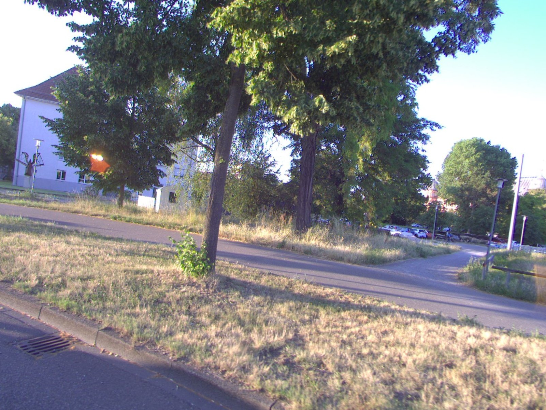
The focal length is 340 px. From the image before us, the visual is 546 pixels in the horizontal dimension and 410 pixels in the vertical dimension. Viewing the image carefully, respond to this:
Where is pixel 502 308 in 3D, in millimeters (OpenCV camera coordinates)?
(5116, 2220, 7523)

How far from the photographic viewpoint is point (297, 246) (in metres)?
11.9

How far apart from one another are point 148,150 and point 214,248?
1354 cm

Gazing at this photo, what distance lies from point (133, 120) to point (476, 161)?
79634mm

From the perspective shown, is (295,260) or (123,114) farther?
(123,114)

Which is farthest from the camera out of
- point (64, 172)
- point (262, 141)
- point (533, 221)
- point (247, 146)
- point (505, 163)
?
point (505, 163)

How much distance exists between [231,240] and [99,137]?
27.8 ft

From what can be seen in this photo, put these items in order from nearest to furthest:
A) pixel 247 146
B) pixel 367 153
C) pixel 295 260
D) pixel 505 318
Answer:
pixel 505 318 < pixel 295 260 < pixel 367 153 < pixel 247 146

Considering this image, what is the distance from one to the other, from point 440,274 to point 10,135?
86395 mm

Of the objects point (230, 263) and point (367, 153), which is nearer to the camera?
point (230, 263)

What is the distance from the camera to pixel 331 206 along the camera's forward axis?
72.7 ft

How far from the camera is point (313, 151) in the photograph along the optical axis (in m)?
15.5

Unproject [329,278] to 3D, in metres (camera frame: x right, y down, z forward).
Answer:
(1.38, 1.72, 8.19)

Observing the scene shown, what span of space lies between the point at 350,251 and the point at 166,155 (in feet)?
33.9

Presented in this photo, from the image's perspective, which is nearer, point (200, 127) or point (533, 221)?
point (200, 127)

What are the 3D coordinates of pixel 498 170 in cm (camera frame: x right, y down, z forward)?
(5157, -762, 7787)

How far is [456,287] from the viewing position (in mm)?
9295

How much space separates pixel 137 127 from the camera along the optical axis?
1804 cm

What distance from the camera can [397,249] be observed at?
17.0m

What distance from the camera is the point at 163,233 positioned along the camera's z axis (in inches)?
490

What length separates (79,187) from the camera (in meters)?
47.1

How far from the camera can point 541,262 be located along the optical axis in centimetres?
1853

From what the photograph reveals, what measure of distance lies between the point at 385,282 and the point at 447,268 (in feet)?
20.5
